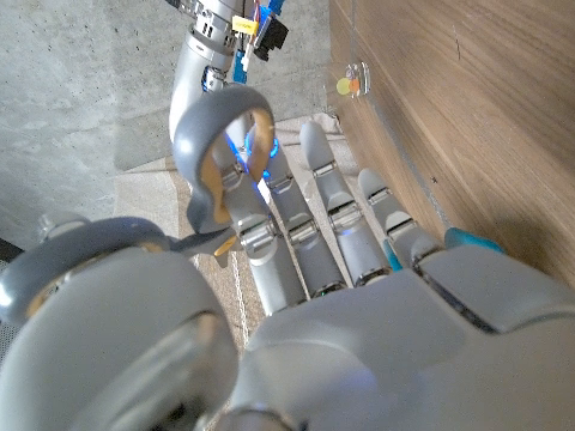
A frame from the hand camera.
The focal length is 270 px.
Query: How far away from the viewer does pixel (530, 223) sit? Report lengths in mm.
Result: 249 mm
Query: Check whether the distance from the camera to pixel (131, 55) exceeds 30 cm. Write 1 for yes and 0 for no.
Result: 1
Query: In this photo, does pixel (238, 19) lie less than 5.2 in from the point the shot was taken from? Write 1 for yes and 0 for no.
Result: 0
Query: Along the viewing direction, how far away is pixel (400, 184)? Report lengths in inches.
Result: 21.0 in
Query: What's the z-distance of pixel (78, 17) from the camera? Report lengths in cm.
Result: 72.0 cm
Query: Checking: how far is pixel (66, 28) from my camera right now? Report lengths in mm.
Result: 733 mm
